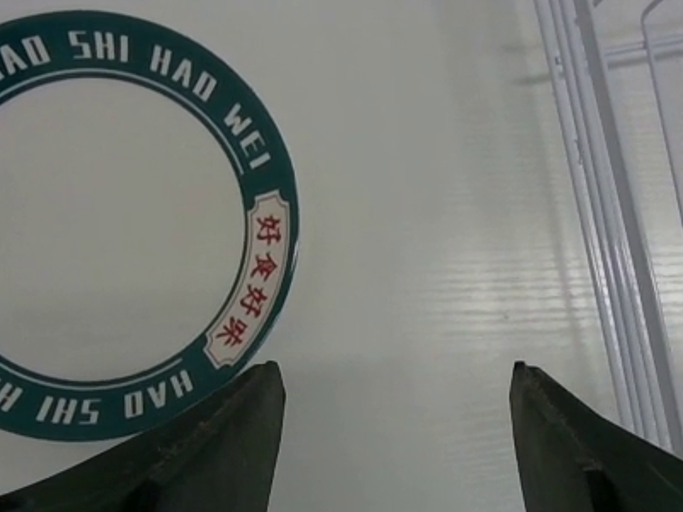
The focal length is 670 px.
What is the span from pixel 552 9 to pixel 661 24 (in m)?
0.052

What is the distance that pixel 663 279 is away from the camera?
28.8 cm

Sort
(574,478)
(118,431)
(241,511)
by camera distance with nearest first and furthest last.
1. (574,478)
2. (241,511)
3. (118,431)

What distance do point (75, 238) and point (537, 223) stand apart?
203 mm

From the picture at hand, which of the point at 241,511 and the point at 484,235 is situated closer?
the point at 241,511

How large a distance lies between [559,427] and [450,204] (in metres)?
0.207

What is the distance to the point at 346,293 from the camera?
0.296 metres

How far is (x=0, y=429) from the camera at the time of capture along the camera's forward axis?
0.289 metres

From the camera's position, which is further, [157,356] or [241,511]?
[157,356]

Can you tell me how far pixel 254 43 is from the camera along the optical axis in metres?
0.311

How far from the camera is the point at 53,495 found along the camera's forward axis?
0.081 metres

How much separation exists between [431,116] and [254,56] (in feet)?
0.274

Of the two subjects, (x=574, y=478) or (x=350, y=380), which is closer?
(x=574, y=478)

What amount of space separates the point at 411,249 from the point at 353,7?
4.46 inches

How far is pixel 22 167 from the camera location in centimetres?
30.9

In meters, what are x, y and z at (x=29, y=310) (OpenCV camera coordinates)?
(-0.133, 0.024, 0.302)

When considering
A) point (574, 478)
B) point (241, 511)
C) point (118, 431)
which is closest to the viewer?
point (574, 478)

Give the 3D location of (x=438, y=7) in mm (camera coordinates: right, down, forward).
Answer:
(45, -113, 308)

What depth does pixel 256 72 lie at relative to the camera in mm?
310

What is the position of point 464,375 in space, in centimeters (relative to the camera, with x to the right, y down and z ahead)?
(5.4, 5.3, 29.0)

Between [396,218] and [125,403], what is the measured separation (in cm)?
14.1

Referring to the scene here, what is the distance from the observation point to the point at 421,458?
0.287 metres

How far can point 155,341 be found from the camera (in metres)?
0.297
